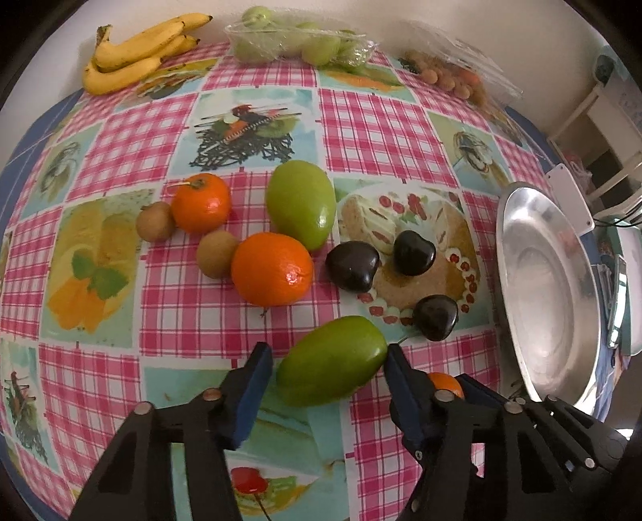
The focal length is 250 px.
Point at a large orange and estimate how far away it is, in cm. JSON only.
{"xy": [273, 268], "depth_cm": 10.6}
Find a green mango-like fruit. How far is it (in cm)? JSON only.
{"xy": [299, 194], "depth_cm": 12.0}
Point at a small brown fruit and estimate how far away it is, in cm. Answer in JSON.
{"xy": [155, 223], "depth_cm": 11.4}
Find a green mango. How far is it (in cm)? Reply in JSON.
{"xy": [337, 357], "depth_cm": 10.2}
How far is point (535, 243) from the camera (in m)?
0.193
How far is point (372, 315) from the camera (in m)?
0.142
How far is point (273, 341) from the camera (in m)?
0.129
